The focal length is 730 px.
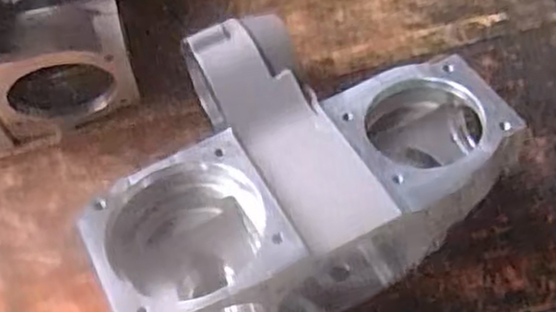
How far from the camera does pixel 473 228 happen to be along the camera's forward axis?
2.876ft

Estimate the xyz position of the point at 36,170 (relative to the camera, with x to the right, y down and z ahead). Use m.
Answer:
(-0.296, 0.018, 0.883)

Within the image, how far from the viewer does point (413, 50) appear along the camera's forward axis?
0.964m

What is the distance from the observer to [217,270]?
2.655ft

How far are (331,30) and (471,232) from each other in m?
0.328

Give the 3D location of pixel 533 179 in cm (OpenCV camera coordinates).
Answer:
(31.4, 3.1, 90.8)

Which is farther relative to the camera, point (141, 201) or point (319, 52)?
point (319, 52)

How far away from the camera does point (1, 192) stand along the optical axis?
0.869m

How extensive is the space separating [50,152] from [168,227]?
0.676ft

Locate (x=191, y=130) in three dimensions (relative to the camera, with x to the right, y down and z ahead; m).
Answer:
(-0.110, -0.032, 0.920)

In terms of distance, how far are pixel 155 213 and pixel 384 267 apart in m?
0.255

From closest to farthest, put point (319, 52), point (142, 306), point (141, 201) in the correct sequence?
point (142, 306) < point (141, 201) < point (319, 52)

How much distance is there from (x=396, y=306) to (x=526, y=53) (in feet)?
1.270

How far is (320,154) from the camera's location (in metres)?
0.751

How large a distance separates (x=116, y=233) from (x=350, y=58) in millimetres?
388

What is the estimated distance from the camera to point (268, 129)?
767 mm

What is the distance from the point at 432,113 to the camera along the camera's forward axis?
0.852m

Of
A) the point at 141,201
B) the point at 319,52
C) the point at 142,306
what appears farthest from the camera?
the point at 319,52

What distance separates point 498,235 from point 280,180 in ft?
0.985

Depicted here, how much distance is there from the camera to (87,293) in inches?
33.02

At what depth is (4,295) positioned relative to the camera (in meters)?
0.834

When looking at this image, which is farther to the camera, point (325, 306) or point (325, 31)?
point (325, 31)
